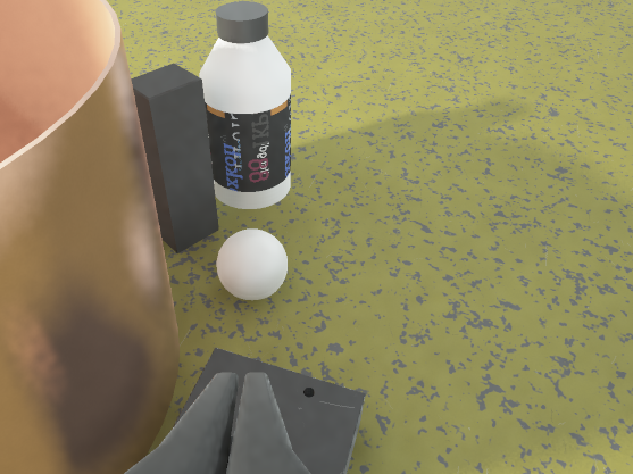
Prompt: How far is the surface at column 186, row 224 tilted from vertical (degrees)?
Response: 0°

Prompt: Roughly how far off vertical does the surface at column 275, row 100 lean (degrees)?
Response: 0°

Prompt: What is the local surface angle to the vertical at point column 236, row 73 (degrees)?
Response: 32°

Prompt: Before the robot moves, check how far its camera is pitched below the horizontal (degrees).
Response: 43°

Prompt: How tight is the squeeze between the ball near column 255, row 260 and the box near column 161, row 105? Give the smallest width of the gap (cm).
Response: 3 centimetres

